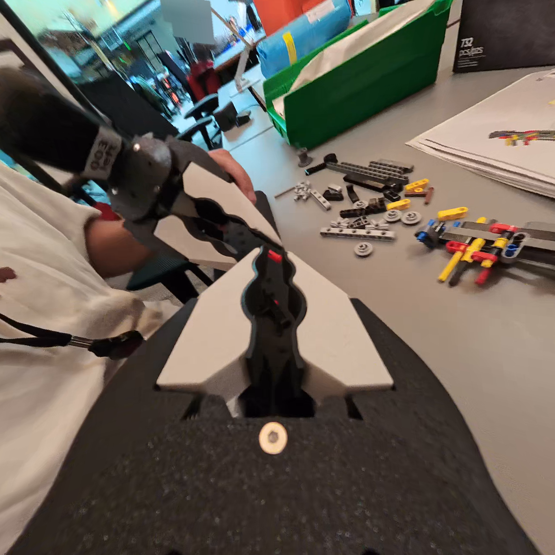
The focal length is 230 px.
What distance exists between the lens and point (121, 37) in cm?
450.3

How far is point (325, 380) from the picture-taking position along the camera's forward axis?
2.59 inches

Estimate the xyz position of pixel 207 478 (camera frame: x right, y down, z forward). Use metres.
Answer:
(-0.013, 0.038, 0.044)

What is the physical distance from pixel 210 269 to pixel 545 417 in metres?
0.46

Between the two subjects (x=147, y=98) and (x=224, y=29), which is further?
(x=147, y=98)

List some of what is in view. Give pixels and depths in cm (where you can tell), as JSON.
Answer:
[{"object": "partly built lego model", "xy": [492, 240]}, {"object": "green bin", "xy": [360, 93], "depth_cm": 40.2}, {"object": "open instruction booklet", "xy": [495, 144], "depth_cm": 26.6}]

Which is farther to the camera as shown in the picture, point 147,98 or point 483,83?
point 147,98

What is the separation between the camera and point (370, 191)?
313 mm

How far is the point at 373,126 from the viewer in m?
0.42

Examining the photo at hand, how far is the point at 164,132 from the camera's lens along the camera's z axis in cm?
126.0

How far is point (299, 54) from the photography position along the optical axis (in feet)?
3.09

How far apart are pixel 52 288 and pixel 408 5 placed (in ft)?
2.00

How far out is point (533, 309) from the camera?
0.17 meters

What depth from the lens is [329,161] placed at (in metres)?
0.39

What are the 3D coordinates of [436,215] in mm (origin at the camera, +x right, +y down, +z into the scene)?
(169, -66, 247)

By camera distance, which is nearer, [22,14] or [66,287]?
[66,287]

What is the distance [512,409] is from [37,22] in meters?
7.07

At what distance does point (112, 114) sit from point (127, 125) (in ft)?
0.19
